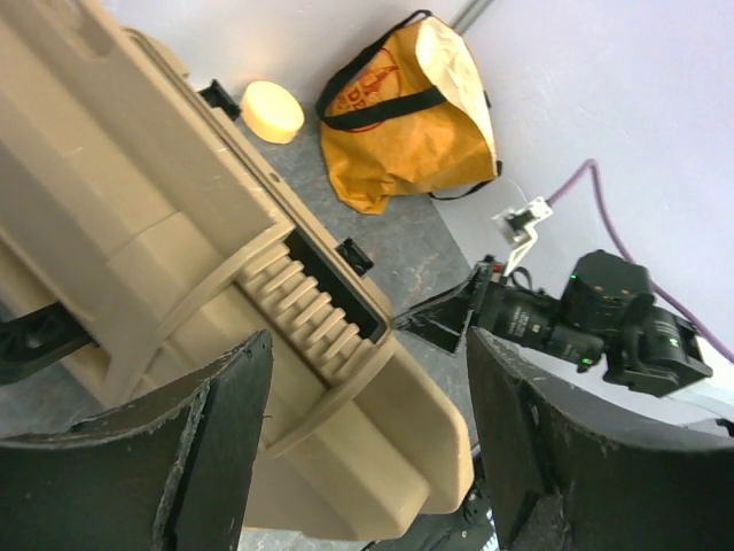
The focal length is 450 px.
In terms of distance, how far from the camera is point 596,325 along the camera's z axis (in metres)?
0.420

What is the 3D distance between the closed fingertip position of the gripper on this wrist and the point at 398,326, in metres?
0.347

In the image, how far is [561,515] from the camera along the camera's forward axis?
2.88 inches

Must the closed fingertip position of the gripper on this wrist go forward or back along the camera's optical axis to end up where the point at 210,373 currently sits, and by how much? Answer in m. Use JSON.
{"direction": "back", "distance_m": 0.048}

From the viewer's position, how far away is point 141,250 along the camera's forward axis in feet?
0.485

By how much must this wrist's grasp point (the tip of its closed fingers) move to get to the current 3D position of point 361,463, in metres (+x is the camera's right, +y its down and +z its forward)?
(-0.002, 0.046, 0.010)

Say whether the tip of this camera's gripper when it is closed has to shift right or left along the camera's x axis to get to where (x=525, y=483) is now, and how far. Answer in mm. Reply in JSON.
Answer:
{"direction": "right", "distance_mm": 32}

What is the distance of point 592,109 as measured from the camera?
2.640ft

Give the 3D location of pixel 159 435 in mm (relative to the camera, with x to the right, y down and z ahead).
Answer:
(-33, 25, 69)

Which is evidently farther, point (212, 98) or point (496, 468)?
point (212, 98)

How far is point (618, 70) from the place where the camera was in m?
0.766

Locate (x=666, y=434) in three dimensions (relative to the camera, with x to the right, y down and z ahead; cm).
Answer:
(3.9, 2.1, 5.8)

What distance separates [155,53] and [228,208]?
0.432m

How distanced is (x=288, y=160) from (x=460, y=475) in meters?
0.714

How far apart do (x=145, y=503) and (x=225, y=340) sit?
8.6 cm

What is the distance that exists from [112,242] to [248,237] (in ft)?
0.145

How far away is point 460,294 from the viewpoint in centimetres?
45.6

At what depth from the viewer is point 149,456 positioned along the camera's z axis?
66 mm

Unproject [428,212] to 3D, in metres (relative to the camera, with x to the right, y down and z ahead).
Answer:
(0.120, -0.140, 0.990)

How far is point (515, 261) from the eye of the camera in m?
0.458

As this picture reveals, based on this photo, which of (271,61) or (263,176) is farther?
(271,61)

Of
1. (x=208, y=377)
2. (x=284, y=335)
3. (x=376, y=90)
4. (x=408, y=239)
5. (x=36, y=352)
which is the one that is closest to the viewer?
(x=208, y=377)

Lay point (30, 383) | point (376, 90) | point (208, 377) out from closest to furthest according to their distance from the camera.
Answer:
1. point (208, 377)
2. point (30, 383)
3. point (376, 90)

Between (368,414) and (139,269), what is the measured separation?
95mm

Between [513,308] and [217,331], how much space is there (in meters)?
0.361

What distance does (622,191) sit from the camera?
2.620 feet

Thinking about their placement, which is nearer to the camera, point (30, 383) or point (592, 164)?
point (30, 383)
